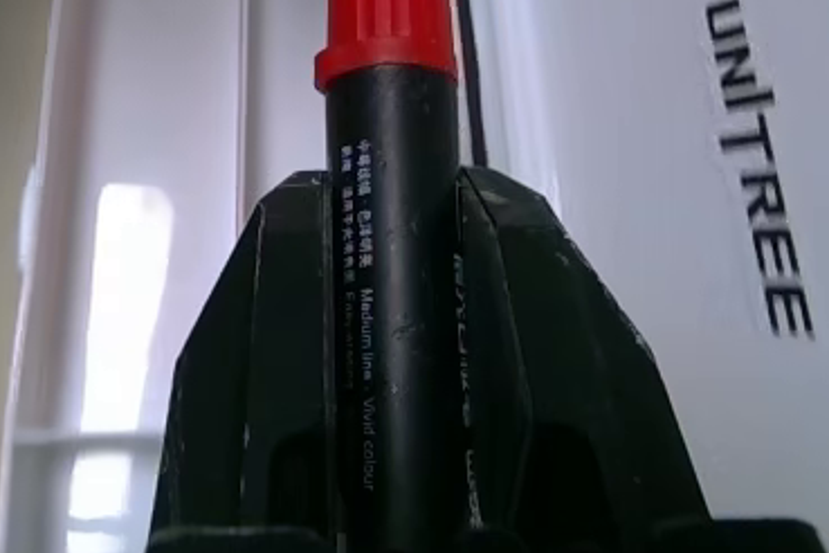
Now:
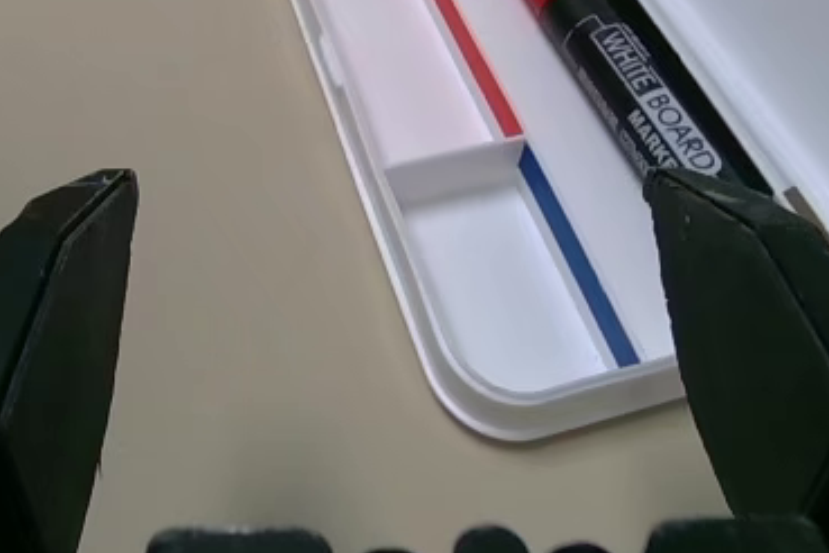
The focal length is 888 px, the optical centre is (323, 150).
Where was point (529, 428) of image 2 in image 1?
out of view
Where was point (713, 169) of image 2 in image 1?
out of view
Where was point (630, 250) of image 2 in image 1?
out of view
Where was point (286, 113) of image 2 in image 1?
out of view
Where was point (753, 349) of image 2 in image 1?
on the gripper
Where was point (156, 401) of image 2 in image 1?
out of view
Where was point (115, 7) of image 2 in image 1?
out of view
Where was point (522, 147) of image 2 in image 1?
hidden
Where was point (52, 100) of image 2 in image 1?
out of view
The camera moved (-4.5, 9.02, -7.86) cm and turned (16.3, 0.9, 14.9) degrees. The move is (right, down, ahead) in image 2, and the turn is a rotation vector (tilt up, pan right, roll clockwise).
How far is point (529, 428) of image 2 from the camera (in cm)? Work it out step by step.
Match in image 1: out of view, so can't triangulate
Estimated depth ~ 17.4 cm
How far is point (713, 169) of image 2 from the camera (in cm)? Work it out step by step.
Match in image 1: out of view, so can't triangulate
Estimated depth ~ 19.6 cm
